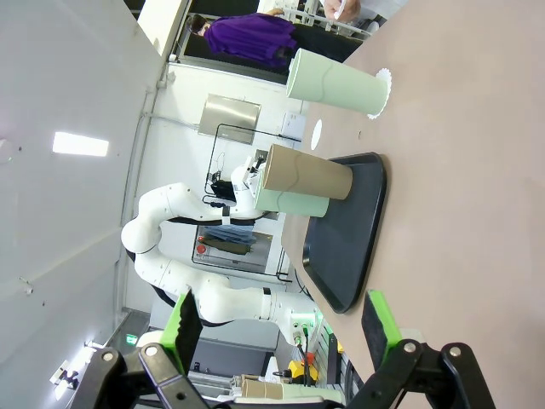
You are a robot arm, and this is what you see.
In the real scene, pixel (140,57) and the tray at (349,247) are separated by 12.1 feet, point to point.
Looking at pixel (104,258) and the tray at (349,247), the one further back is pixel (104,258).
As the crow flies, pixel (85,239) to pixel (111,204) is 2.3 feet.
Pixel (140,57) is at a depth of 10.2 feet.
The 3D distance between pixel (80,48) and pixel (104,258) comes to 8.1 feet.
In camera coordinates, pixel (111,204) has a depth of 11.2 feet.
